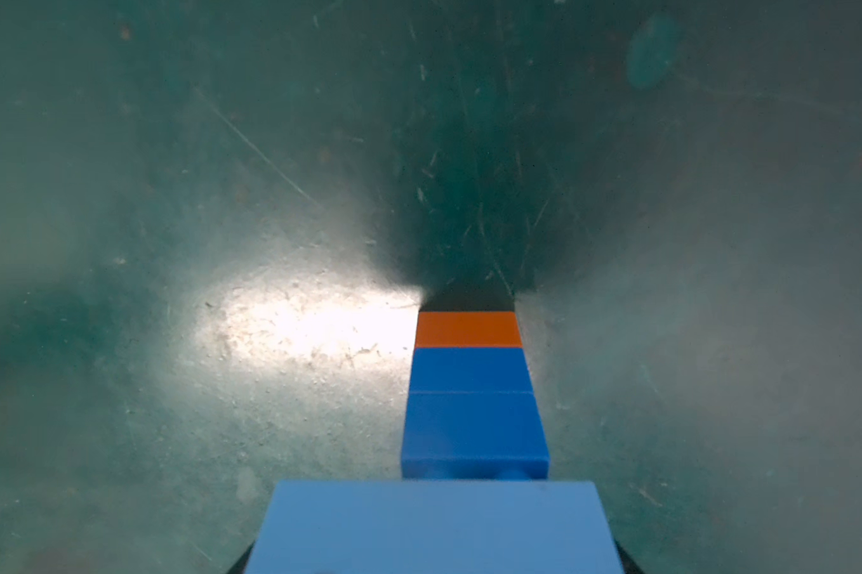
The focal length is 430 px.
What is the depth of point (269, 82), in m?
0.115
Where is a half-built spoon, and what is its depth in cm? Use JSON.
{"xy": [472, 428], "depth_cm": 9.9}
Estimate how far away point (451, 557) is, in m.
0.070
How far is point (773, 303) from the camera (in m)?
0.134
